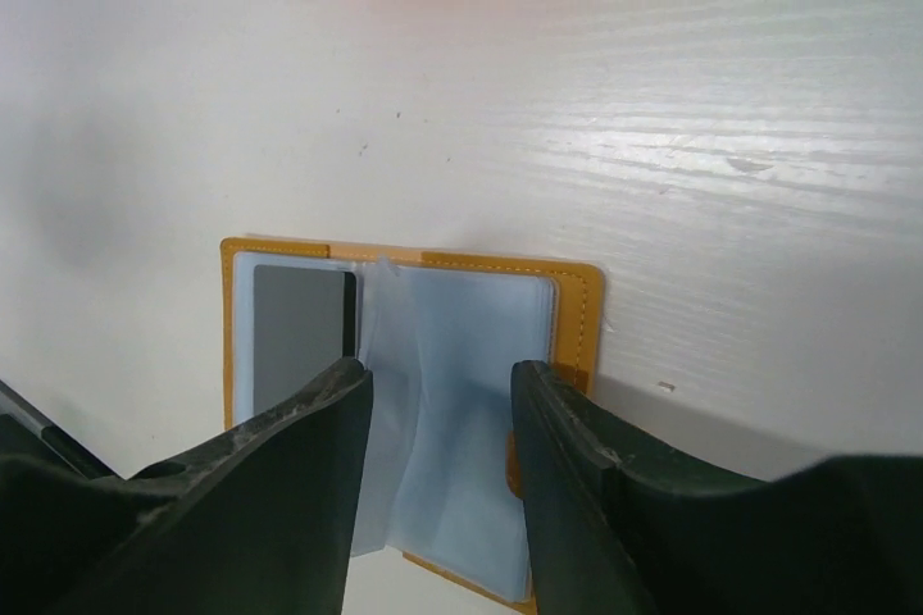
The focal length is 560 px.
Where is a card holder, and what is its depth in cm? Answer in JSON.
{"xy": [463, 314], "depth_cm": 16.9}
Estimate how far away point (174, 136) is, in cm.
25.9
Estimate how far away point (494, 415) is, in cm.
16.5
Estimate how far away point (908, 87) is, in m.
0.11
